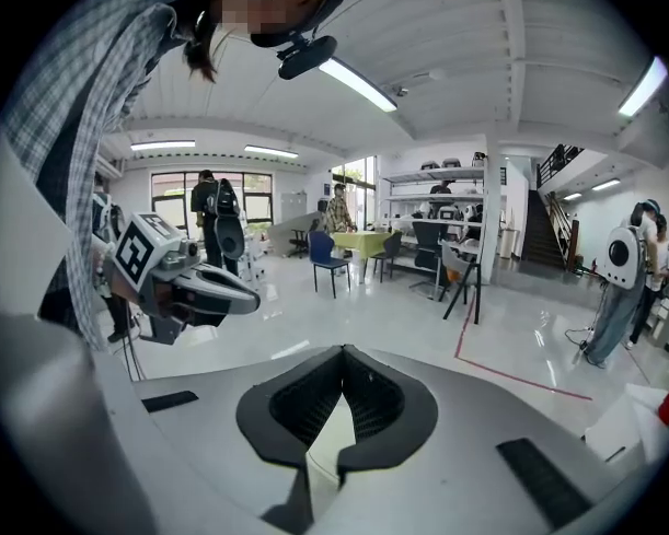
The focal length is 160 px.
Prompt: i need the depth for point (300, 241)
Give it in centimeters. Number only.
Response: 474.4

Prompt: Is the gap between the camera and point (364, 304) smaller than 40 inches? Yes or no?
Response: No.

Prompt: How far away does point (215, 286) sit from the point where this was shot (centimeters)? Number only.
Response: 17.6

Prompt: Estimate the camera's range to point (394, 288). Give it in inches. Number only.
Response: 92.4

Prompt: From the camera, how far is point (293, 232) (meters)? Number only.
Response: 4.850

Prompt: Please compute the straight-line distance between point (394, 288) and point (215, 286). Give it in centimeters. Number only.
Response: 242.2

